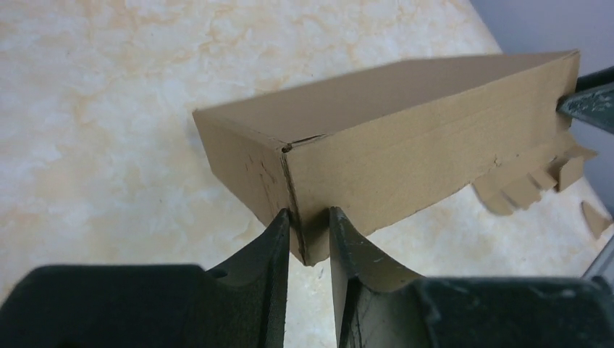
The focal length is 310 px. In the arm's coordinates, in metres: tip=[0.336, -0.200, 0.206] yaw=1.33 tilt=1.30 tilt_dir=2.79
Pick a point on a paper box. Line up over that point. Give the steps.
Paper box: at (369, 141)
Where the gripper would land: (312, 214)
Gap right in the image ≈ 0.021 m
Gap up in the image ≈ 0.034 m
Image right, in the arm's axes = (cos(yaw), sin(yaw)) = (cos(1.33), sin(1.33)) = (0.238, 0.971)
Image up, in the arm's axes = (-sin(yaw), cos(yaw)) = (-0.971, 0.238)
Move = gap right × image right + gap up × image up = 0.021 × (0.238, 0.971) + 0.034 × (-0.971, 0.238) = (-0.028, 0.028) m
New position = tip + move = (0.336, -0.200) + (-0.028, 0.028) = (0.308, -0.172) m
Length of the move = √((-0.028)² + 0.028²) = 0.040 m
Lined up before moving (within 0.02 m)? 0.040 ≥ 0.02, so no
